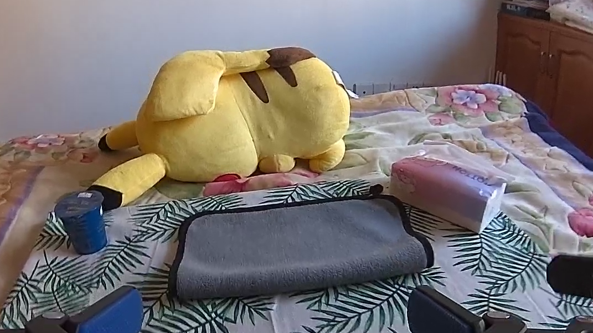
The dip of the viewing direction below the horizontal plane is 24 deg.
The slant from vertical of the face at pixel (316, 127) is 2 deg.
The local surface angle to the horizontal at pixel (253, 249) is 3 deg.
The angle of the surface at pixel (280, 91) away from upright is 32 deg.
